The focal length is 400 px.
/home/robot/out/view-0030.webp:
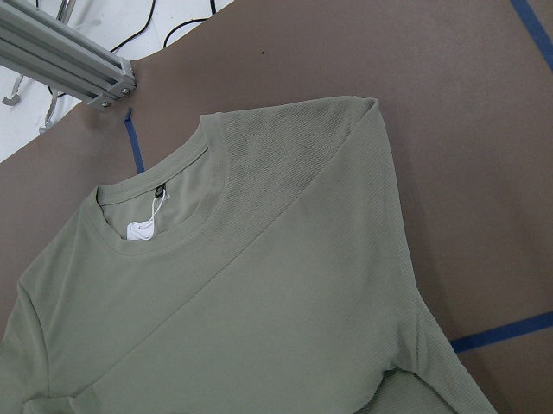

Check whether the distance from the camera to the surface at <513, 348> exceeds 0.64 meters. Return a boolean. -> False
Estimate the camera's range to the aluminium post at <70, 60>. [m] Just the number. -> 0.412
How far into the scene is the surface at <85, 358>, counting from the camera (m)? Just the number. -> 0.462
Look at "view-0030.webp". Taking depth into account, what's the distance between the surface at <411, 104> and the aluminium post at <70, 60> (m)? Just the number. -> 0.343
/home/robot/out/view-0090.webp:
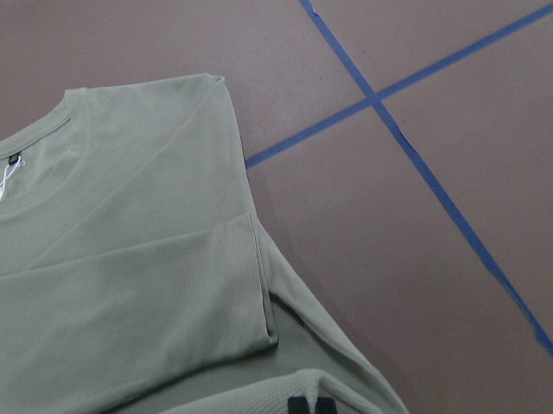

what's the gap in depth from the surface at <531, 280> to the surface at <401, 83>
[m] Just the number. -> 0.081
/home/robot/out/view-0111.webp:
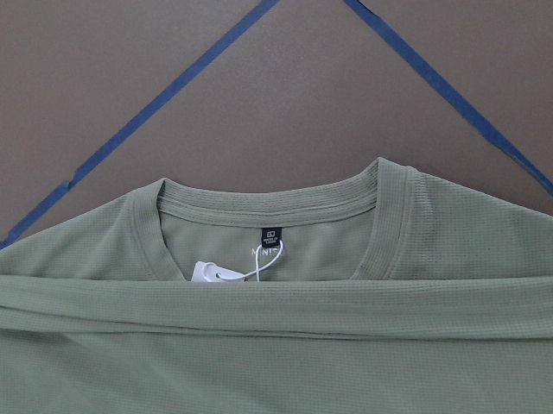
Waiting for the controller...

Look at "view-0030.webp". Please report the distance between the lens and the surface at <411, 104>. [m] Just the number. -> 0.349
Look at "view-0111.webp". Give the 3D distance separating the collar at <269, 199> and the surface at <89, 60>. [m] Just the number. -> 0.198
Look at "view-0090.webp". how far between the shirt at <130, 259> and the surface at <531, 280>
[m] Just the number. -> 0.350
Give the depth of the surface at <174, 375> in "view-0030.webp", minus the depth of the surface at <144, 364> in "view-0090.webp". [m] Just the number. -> 0.078
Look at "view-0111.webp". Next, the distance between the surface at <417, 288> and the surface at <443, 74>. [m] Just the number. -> 0.151
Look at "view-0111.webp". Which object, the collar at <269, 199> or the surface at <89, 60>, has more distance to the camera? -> surface at <89, 60>
